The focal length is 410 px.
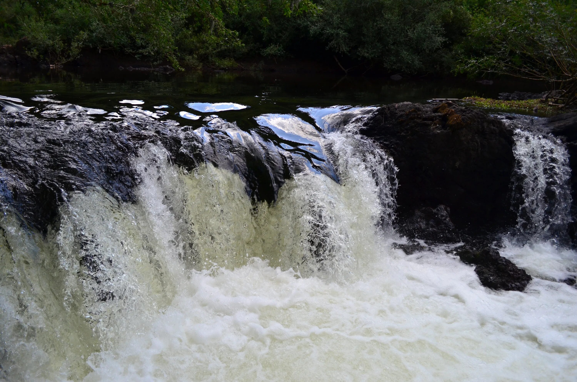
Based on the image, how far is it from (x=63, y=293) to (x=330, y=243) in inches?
102

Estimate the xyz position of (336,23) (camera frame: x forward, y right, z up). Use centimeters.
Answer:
(1612, 192, 668)

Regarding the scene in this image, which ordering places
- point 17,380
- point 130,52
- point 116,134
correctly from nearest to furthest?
point 17,380 < point 116,134 < point 130,52

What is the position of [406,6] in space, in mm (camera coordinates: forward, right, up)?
(16141, 4711, 7356)

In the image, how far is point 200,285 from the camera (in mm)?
4020

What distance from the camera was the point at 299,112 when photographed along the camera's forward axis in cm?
665

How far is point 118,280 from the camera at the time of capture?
3.39 meters

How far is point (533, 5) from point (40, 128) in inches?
358

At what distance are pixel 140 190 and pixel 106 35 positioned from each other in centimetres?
1505

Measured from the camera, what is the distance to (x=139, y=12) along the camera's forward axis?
277 inches

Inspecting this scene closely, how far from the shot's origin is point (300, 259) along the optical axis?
14.5 feet

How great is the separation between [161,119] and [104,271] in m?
2.55

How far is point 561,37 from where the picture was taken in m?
7.84

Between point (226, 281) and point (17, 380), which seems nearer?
point (17, 380)

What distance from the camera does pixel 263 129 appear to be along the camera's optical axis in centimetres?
555

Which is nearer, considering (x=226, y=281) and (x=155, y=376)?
(x=155, y=376)

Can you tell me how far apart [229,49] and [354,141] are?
48.1 ft

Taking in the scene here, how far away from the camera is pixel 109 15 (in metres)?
7.55

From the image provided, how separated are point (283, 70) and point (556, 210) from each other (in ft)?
46.5

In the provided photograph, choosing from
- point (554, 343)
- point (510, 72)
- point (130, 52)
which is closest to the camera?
point (554, 343)

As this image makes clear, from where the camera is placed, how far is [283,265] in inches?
176

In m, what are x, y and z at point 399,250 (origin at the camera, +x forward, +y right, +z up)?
(5.12, 1.41, -0.76)

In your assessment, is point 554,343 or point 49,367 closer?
point 49,367
